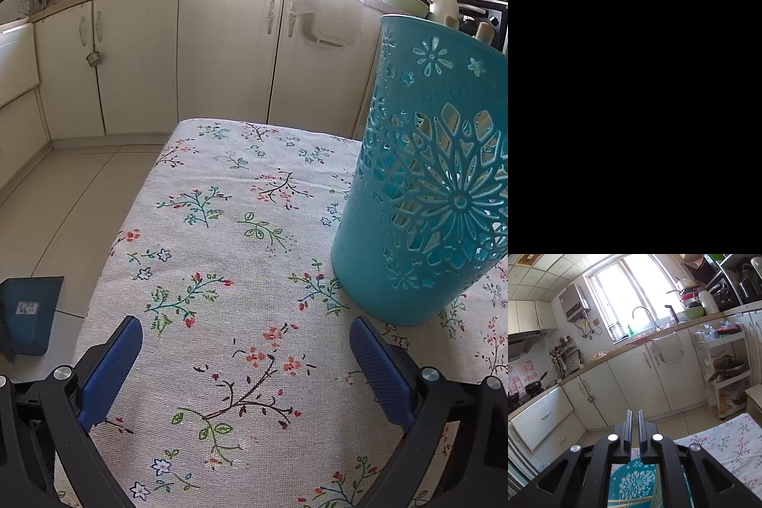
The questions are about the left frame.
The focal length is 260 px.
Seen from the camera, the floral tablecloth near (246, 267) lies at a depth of 16.5 cm.
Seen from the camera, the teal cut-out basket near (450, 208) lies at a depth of 8.1 cm.
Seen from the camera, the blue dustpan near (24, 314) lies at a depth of 47.5 cm.
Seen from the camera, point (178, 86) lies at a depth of 83.2 cm.
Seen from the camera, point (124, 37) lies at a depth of 63.5 cm.
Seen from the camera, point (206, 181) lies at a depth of 21.3 cm.
